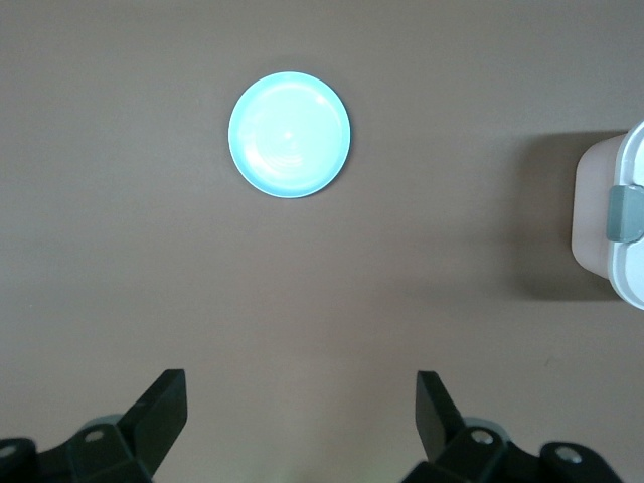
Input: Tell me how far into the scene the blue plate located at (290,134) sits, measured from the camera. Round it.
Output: Roughly 60 centimeters.
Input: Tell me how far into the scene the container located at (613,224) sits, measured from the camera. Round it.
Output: Roughly 45 centimeters.
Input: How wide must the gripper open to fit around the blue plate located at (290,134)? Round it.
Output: 19 centimeters, roughly.
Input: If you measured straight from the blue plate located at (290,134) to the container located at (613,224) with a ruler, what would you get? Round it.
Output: Straight line: 44 centimeters.
